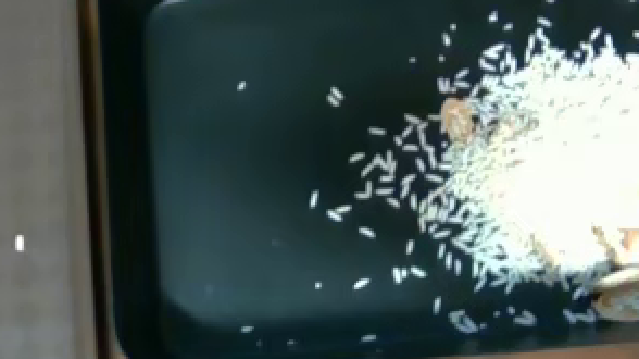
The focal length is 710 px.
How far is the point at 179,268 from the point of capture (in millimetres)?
296

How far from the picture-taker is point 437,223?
0.978 feet

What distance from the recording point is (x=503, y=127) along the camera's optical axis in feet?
0.997

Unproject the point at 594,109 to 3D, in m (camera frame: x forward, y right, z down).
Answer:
(0.304, 0.110, -0.028)

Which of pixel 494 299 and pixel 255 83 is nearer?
pixel 494 299

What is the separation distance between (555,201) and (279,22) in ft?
0.461

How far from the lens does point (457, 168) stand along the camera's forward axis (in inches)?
11.91

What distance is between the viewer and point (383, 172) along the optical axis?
0.998 feet

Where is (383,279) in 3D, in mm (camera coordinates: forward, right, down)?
(293, 25, 41)

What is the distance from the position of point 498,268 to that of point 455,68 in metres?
0.087

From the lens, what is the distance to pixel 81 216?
0.301 m

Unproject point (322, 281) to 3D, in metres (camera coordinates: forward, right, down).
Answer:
(0.293, 0.001, 0.042)

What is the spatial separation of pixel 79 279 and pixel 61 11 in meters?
0.129

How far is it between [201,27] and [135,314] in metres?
0.136

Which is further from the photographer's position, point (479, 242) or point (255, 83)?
point (255, 83)

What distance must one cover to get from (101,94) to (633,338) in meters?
0.223

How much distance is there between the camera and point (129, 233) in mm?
278

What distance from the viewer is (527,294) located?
0.290 metres

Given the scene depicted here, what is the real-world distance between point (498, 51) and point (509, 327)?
11.7 cm

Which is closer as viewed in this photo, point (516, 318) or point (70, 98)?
point (516, 318)

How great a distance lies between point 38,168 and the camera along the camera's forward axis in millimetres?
308
